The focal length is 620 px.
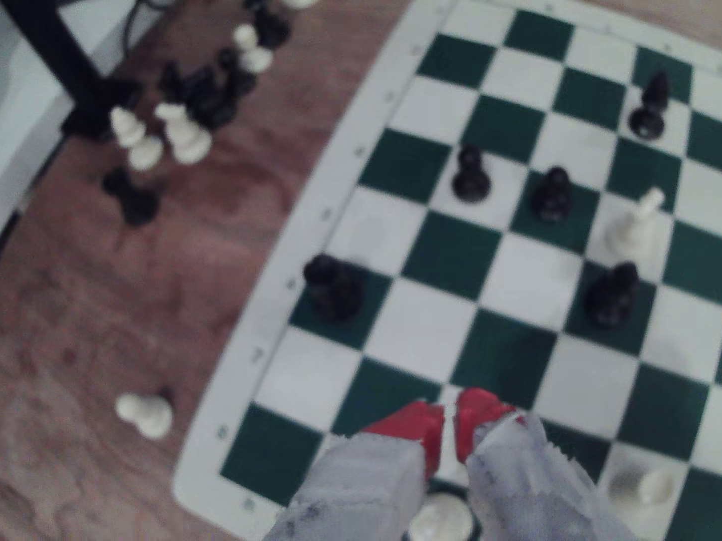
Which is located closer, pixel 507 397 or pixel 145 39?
pixel 507 397

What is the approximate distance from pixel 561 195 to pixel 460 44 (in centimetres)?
10.6

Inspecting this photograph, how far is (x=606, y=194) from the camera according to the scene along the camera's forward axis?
257 mm

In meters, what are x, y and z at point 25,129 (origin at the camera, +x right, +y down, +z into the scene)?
(-0.227, -0.095, 0.341)

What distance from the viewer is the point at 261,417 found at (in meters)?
0.243

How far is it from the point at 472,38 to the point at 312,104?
0.090 m

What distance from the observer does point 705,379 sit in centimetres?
22.2

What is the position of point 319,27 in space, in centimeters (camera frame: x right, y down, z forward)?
(-2.4, -13.5, 31.8)

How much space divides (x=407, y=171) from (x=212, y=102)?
10.4 cm

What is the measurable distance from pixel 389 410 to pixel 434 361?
26 mm

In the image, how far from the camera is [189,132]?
0.278 m

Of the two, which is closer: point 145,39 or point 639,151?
point 639,151

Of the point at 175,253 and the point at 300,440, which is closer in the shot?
the point at 300,440

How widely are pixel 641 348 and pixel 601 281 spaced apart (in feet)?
0.121

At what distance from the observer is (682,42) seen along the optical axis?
11.22 inches

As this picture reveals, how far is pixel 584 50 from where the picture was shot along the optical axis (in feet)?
0.947

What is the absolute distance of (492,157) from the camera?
10.63 inches

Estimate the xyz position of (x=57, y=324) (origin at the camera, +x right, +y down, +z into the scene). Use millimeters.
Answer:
(-151, 26, 270)

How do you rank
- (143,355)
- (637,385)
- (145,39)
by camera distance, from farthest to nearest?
1. (145,39)
2. (143,355)
3. (637,385)

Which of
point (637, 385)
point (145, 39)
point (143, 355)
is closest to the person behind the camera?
point (637, 385)

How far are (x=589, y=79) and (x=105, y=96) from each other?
0.265 meters

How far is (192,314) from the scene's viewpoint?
0.860 feet

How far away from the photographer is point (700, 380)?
223mm
